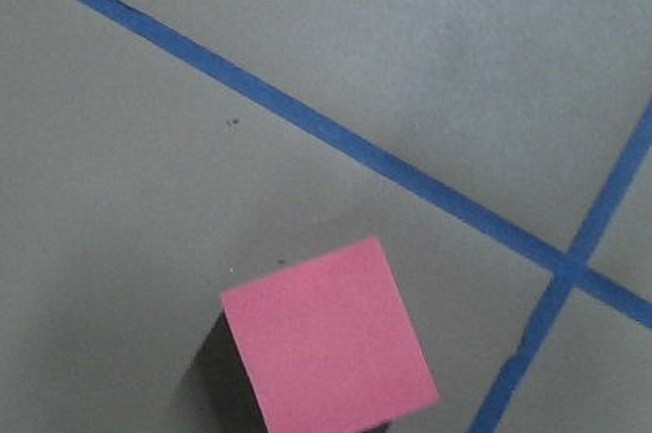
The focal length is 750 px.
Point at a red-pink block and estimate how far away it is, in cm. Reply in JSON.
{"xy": [324, 335], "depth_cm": 25.9}
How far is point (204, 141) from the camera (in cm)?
32.5
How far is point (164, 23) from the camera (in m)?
0.328
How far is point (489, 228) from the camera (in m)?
0.321
